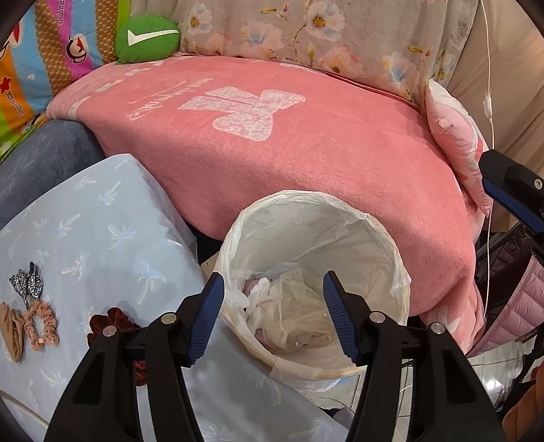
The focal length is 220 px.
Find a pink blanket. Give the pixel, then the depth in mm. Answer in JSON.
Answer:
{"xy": [270, 148], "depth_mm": 323}

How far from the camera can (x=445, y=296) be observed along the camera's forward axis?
1.057 feet

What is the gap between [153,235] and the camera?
24.7cm

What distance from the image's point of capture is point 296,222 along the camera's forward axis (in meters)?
0.341

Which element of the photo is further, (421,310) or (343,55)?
(343,55)

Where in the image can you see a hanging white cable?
[488,106]

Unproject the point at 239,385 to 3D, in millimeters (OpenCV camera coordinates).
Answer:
(-31, 154, 159)

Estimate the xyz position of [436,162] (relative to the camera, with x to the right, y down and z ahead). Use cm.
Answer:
(40.7, -14.5, 40.9)

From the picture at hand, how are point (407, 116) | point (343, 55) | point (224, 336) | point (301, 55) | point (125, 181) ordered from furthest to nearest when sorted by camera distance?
point (301, 55) → point (343, 55) → point (407, 116) → point (125, 181) → point (224, 336)

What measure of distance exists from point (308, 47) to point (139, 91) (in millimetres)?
637

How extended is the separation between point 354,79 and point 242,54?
1.643 feet

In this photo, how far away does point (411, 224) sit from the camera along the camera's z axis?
28.4 cm

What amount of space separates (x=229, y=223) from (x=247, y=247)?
10.6 centimetres

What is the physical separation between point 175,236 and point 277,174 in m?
0.168

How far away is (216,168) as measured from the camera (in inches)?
13.42

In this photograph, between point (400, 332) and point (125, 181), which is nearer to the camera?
point (400, 332)

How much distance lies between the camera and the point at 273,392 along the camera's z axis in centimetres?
15.8

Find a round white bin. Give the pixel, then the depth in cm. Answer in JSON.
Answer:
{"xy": [393, 243], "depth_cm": 27.0}

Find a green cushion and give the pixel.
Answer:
(148, 37)

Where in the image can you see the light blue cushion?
(76, 236)

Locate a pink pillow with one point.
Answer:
(456, 145)

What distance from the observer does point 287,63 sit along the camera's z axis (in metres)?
0.730

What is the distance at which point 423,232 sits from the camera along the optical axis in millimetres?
281
